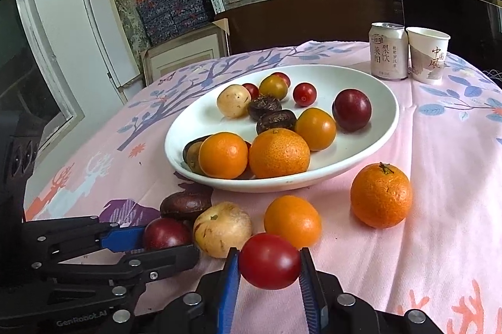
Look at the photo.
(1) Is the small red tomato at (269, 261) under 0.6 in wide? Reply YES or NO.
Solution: NO
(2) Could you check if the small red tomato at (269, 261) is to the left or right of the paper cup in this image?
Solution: left
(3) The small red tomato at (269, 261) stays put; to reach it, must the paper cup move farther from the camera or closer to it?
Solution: closer
